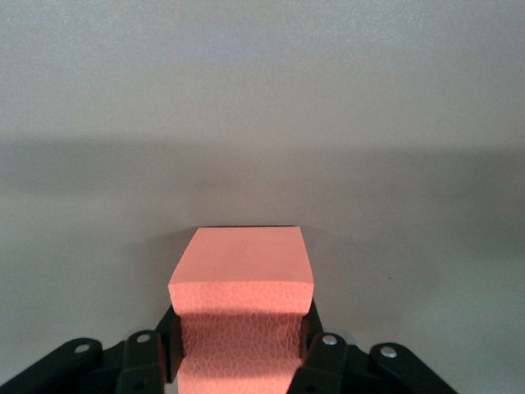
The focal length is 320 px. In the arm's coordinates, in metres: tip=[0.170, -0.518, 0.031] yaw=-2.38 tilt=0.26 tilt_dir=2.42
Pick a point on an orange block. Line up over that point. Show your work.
Orange block: pixel (243, 280)
Going straight down, the gripper lands at: (245, 320)
Error right in the image: about 0.002 m
Error up in the image: about 0.040 m
Image right, in the arm's axes = (cos(yaw), sin(yaw)) = (cos(-2.38), sin(-2.38)) = (-0.724, -0.690)
Image up, in the arm's axes = (-sin(yaw), cos(yaw)) = (0.690, -0.724)
Move = error right * image right + error up * image up = 0.002 * (-0.724, -0.690) + 0.040 * (0.690, -0.724) = (0.026, -0.030) m
Target = tip + move = (0.170, -0.518) + (0.026, -0.030) = (0.196, -0.548) m
Distance to move = sqrt(0.026^2 + (-0.030)^2) = 0.040 m
Lined up to begin with (within 0.02 m)? 0.040 >= 0.02, so no
